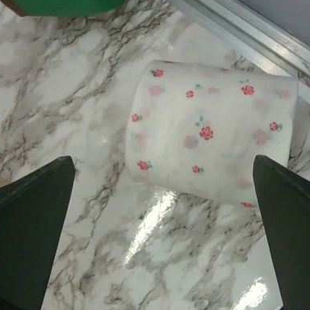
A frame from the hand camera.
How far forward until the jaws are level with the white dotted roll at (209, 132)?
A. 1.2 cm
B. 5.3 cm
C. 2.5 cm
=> B. 5.3 cm
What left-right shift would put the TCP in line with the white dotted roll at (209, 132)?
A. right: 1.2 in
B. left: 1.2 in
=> A. right: 1.2 in
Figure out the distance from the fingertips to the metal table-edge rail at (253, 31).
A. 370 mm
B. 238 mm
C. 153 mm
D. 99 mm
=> B. 238 mm
